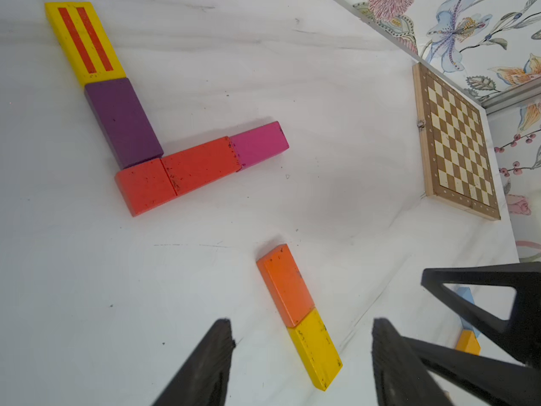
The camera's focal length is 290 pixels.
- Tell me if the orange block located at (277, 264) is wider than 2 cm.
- Yes.
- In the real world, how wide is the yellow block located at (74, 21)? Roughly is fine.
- I'd put it at 3 cm.
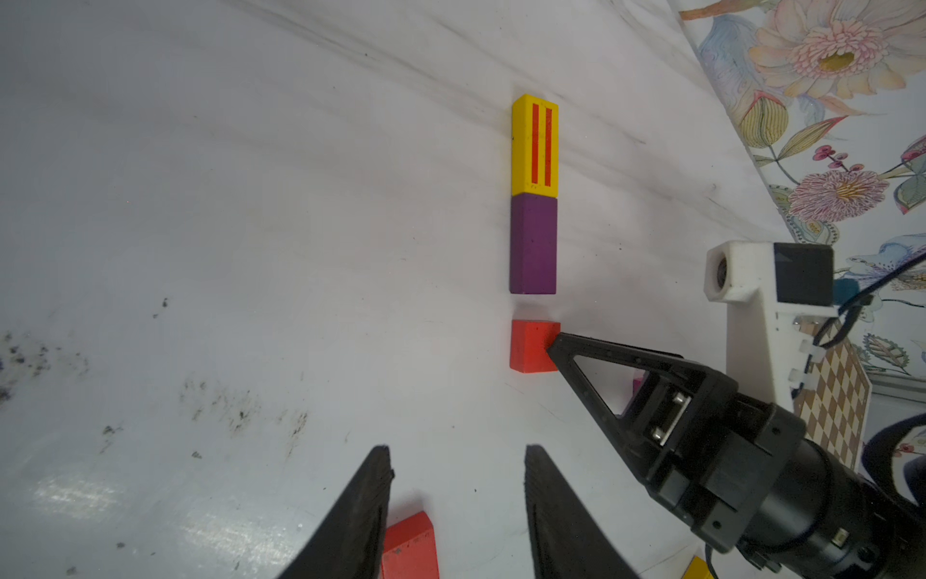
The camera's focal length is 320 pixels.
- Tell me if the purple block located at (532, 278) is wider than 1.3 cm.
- Yes.
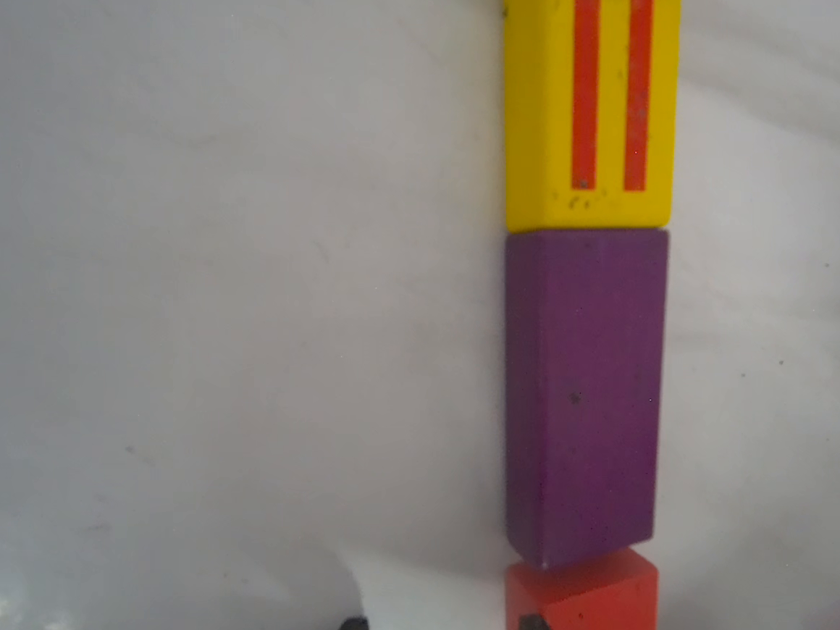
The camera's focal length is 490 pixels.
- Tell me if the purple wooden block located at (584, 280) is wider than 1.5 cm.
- Yes.
